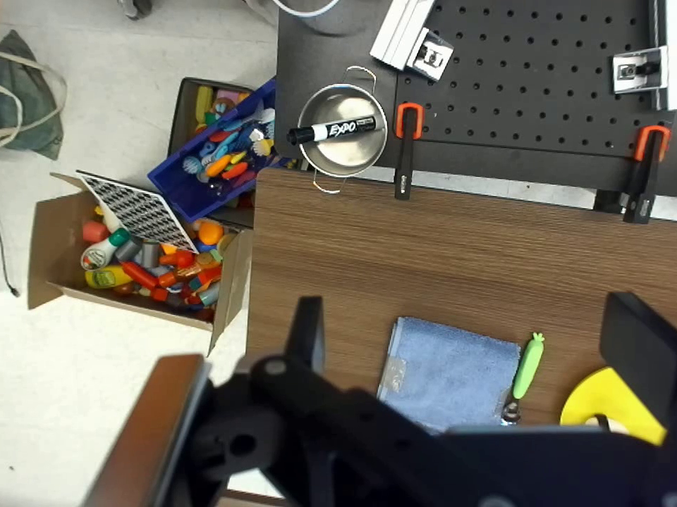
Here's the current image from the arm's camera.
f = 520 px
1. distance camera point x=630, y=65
around 0.56 m
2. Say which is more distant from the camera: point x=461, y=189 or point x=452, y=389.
point x=461, y=189
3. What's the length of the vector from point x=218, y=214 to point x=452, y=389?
around 0.78 m
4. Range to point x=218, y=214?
around 1.27 m
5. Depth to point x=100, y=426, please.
around 1.68 m
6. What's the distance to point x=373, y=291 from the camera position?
around 0.70 m
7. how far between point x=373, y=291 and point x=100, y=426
around 1.35 m
